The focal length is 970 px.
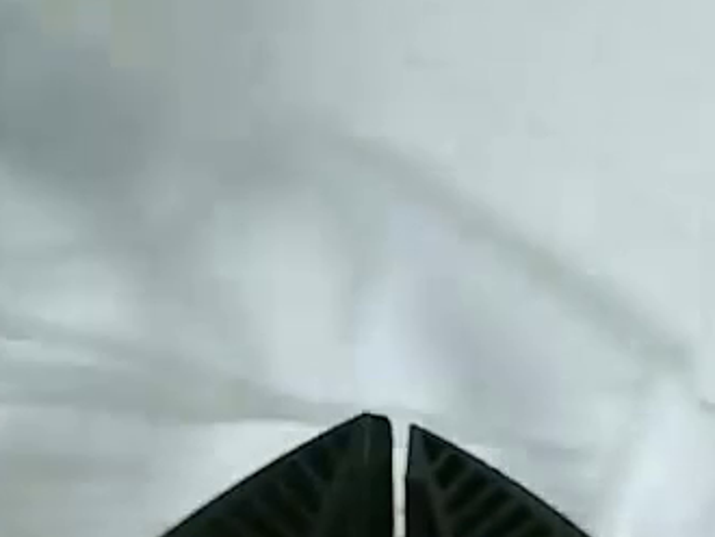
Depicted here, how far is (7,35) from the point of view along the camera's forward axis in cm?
18.3

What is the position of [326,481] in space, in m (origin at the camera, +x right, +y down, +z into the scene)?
(-0.004, 0.026, 0.118)

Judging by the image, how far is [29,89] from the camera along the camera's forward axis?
184 mm

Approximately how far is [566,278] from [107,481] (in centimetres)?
9.6

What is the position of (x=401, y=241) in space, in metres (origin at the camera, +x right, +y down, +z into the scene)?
(0.008, -0.005, 0.184)

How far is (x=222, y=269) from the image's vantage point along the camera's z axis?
186 millimetres

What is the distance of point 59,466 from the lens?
191 millimetres

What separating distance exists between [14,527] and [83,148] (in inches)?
2.90

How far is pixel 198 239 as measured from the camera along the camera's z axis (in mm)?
186

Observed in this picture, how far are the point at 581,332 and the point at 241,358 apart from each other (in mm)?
65

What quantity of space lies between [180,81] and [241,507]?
0.314 feet

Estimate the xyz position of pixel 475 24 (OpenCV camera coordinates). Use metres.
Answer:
(0.022, -0.045, 0.180)

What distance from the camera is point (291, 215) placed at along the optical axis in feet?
0.606

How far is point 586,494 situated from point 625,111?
2.94 inches

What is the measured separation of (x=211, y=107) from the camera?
18.3 centimetres

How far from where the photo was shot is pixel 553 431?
18.7 centimetres

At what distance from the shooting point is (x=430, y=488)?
0.120m

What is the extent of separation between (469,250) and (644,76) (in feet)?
0.150
